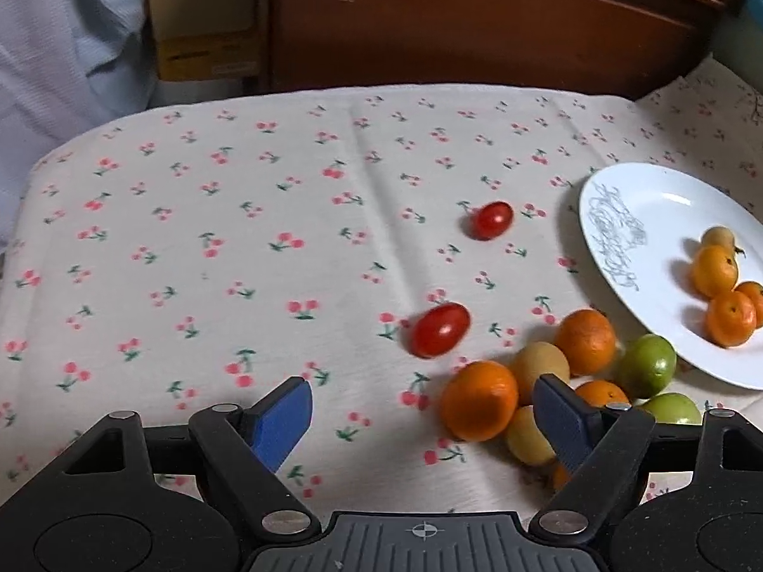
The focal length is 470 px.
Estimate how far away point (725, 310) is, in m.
0.233
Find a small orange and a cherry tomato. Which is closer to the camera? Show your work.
Small orange: pixel (479, 397), depth ≈ 17.8 cm
Cherry tomato: pixel (444, 325), depth ≈ 20.9 cm
Comparison: 17.8 < 20.9
Answer: small orange
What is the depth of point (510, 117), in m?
0.374
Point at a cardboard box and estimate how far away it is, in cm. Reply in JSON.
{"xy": [201, 19], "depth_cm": 43.2}
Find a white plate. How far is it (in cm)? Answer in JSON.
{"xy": [645, 217], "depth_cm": 31.6}
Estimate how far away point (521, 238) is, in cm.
28.0
